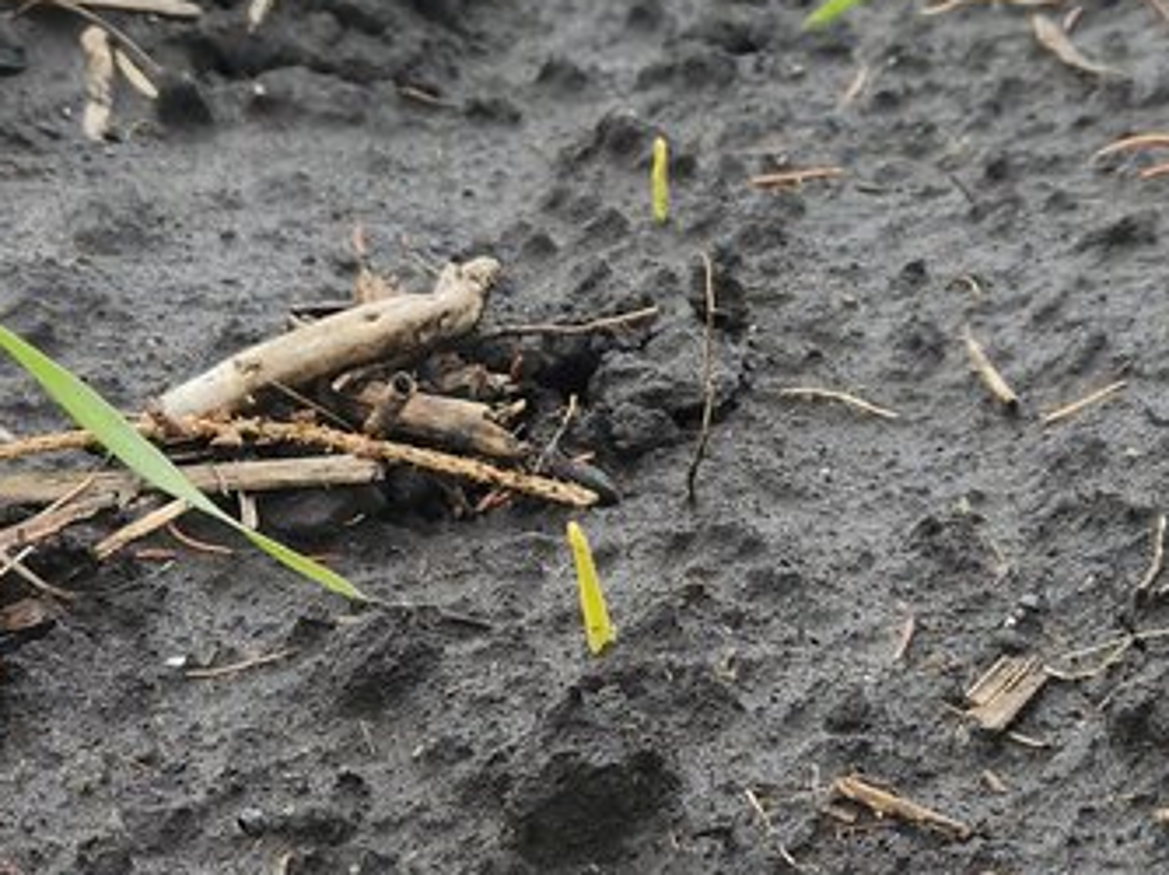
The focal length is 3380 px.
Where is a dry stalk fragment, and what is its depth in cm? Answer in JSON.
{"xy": [334, 348], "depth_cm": 51.9}
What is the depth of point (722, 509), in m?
0.504
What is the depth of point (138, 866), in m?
0.440
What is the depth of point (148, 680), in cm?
47.0
